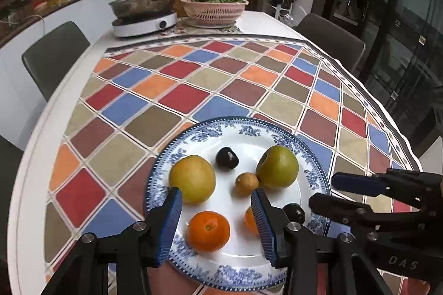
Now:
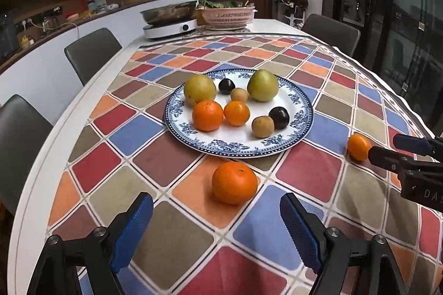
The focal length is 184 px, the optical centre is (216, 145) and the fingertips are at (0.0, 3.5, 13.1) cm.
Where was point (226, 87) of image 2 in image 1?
[227, 162]
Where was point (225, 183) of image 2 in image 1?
out of view
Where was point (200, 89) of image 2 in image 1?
[193, 184]
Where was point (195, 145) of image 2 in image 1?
[199, 278]
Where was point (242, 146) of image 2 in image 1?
[254, 274]
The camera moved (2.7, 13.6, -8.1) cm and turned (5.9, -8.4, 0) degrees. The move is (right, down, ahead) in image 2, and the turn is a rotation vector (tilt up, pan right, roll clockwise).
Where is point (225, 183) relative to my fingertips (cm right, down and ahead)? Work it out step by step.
Same point in image 1: out of view, so can't triangulate
Depth ≈ 15.0 cm
Right of the camera = (x - centre x) · depth / focal length = (225 - 216) · 15.0 / 184 = 0.7 cm
Down from the camera = (y - centre y) · depth / focal length = (183 - 145) · 15.0 / 184 = 3.1 cm
From the fingertips = (right, down, depth) - fingertips = (0.7, 3.1, 15.0) - (0.0, 3.5, 13.1) = (0.7, -0.4, 1.9) cm
Between the fingers? no
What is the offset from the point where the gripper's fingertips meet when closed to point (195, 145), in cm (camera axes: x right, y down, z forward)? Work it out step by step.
Same point in image 1: (199, 278)
Lens distortion: too large to triangulate
Depth ≈ 20.5 cm
Right of the camera = (x - centre x) · depth / focal length = (195 - 216) · 20.5 / 184 = -2.3 cm
Down from the camera = (y - centre y) · depth / focal length = (145 - 145) · 20.5 / 184 = 0.0 cm
From the fingertips = (right, down, depth) - fingertips = (-2.3, 0.0, 20.5) - (0.0, 3.5, 13.1) = (-2.3, -3.5, 7.4) cm
Between the fingers? no
